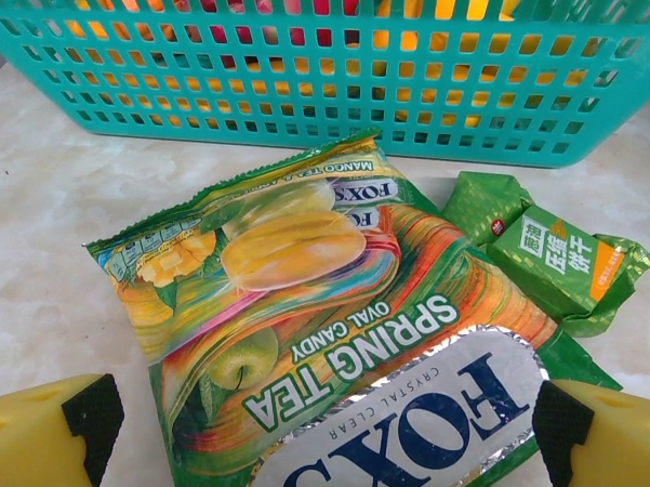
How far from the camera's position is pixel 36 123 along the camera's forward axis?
0.264 metres

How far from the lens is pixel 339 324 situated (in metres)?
0.137

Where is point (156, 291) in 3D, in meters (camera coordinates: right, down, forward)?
(-0.061, 0.017, 0.153)

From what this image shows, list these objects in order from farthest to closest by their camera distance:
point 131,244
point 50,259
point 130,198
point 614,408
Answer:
point 130,198 > point 50,259 > point 131,244 > point 614,408

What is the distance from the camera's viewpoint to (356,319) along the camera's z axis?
138 mm

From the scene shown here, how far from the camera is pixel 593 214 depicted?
0.648 ft

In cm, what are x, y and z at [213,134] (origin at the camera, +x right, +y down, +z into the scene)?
(-6.1, -5.9, 23.2)

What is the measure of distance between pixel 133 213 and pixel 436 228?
0.482ft

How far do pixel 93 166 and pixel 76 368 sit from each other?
4.82 inches

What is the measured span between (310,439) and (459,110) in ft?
0.480

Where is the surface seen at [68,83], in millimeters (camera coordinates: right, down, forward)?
(-129, -80, 211)

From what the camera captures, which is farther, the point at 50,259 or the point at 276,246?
the point at 50,259

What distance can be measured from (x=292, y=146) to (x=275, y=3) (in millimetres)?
86

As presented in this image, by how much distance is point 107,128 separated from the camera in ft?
0.793

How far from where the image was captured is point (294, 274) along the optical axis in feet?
0.488

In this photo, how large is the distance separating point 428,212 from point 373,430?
8.6 cm

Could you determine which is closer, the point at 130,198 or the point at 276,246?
the point at 276,246

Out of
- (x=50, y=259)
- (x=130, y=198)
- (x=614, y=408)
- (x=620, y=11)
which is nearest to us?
(x=614, y=408)

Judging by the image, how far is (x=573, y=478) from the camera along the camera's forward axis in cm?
8.1

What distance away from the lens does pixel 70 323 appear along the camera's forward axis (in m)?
0.175

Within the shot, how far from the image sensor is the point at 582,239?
0.540 ft

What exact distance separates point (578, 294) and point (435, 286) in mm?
53

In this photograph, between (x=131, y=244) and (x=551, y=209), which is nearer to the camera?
(x=131, y=244)
